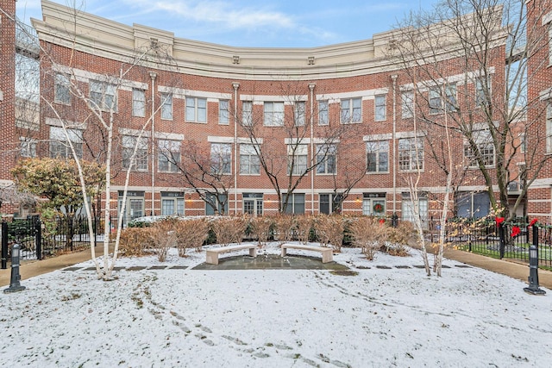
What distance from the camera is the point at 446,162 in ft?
57.4

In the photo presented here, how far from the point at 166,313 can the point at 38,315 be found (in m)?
2.13

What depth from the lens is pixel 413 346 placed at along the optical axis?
13.2 feet

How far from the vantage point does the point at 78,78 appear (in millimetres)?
18156

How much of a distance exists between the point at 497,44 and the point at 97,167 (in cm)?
2040

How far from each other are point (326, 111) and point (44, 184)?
59.9ft

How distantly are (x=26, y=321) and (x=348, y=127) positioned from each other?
1868cm

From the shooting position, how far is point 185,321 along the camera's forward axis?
16.0ft

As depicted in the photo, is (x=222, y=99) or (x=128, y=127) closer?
(x=128, y=127)

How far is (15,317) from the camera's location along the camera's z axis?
16.5ft

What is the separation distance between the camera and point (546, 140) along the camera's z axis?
45.5ft

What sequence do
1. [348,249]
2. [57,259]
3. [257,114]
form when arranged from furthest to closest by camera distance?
[257,114], [348,249], [57,259]

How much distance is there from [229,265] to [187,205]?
45.2 feet

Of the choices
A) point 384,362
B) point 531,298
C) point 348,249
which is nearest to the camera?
point 384,362

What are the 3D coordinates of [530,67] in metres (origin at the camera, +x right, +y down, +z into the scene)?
(12.29, -5.63, 14.64)

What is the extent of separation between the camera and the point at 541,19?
531 inches

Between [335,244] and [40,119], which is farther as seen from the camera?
[40,119]

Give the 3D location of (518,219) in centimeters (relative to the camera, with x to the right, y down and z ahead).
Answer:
(1007, 147, 1255)

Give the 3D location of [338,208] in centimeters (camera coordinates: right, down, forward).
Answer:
(454, 175, 2195)

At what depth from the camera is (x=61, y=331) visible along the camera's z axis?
4504 millimetres

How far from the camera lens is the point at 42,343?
412cm

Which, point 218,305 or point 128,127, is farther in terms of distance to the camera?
point 128,127

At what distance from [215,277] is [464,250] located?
10.1 meters
